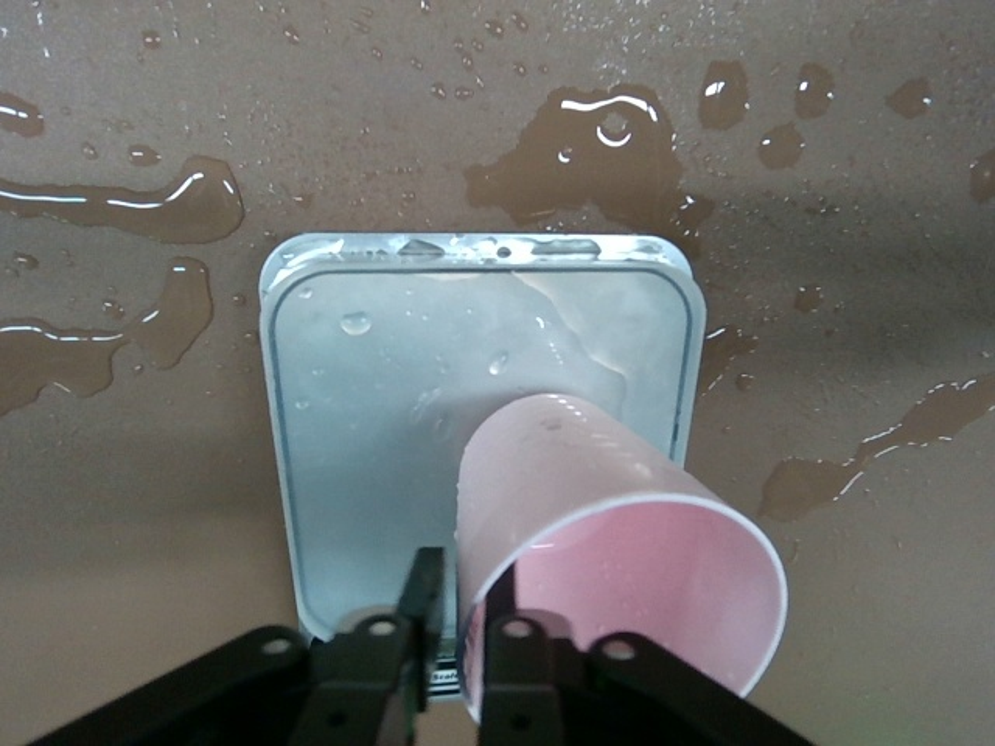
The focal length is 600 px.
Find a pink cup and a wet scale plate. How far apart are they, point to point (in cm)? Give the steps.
Pink cup: pixel (624, 561), depth: about 19.7 cm
Wet scale plate: pixel (391, 421), depth: about 19.5 cm
Offset across the image: about 8.9 cm
Depth offset = 19.7 - 19.5 = 0.2 cm
Straight-line distance = sqrt(offset across the image^2 + depth offset^2) = sqrt(8.9^2 + 0.2^2) = 8.9 cm
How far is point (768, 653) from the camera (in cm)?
15.2
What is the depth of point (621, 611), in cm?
18.9
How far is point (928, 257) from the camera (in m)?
0.24
